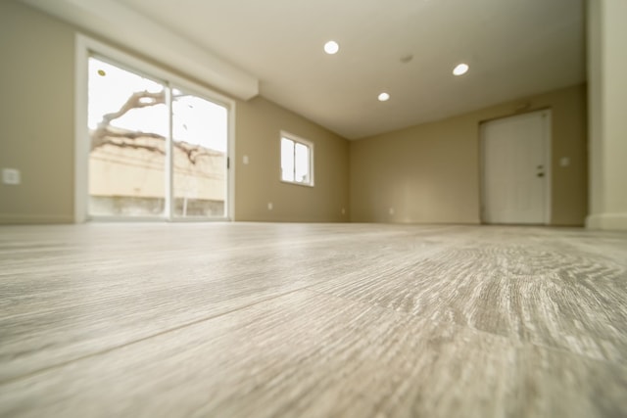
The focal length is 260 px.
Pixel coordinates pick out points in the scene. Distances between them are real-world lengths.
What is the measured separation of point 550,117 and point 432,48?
2.57 meters

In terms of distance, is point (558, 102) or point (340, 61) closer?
point (340, 61)

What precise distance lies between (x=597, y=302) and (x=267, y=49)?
3.54 metres

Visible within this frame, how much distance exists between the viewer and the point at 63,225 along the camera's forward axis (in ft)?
6.29

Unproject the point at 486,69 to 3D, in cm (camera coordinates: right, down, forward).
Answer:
(229, -184, 345)

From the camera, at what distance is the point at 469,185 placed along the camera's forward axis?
15.4 feet

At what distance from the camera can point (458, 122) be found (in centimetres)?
484

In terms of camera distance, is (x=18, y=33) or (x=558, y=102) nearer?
(x=18, y=33)

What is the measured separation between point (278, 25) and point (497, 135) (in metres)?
4.09

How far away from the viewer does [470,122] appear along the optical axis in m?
4.70

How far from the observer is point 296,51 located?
10.1ft

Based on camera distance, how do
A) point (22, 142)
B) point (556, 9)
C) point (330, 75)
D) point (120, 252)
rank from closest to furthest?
point (120, 252), point (22, 142), point (556, 9), point (330, 75)

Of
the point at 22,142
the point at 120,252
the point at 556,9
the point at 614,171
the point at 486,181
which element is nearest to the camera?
the point at 120,252

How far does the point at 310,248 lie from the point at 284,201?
4.00 m

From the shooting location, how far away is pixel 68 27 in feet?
7.83

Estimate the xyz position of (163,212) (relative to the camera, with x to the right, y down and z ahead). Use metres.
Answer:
(-1.79, 0.05, 3.10)

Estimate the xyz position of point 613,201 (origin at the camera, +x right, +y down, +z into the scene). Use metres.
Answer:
(1.88, -0.05, 1.63)

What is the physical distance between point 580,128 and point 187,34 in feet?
17.9

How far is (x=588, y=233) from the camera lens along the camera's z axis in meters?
1.36

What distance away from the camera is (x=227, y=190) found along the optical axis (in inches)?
145

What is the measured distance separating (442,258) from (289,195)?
4.30 metres

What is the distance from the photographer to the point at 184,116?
11.0 feet

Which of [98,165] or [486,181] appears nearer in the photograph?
[98,165]
